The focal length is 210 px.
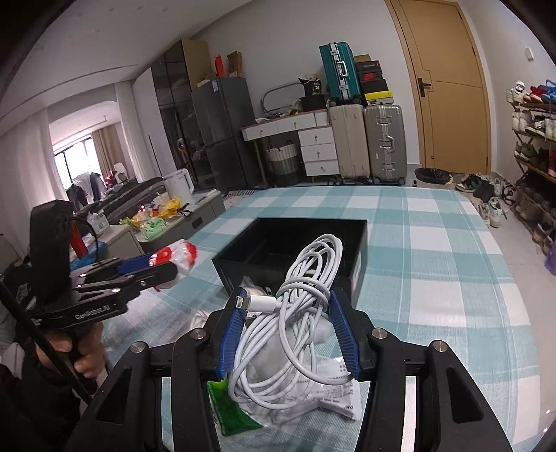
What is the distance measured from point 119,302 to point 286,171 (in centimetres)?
216.7

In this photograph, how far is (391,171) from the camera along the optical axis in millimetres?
1672

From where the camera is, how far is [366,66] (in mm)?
1358

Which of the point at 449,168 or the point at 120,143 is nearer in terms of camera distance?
the point at 449,168

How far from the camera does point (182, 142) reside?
252.8 centimetres

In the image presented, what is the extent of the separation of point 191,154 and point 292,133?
147.0 cm

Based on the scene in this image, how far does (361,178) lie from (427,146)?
91.4 cm

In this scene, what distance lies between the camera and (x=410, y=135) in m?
1.79

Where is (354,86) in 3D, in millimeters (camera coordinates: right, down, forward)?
(583, -1349, 1445)

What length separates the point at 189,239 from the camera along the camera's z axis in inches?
20.14

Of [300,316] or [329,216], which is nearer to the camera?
[300,316]

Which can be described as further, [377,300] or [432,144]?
[432,144]

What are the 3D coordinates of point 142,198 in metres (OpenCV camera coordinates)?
(-1.322, -0.381, 1.576)

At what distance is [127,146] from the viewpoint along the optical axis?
2.66 metres

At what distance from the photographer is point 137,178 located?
291.2 centimetres

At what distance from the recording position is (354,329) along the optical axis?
0.08m

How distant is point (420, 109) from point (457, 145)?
0.56 meters
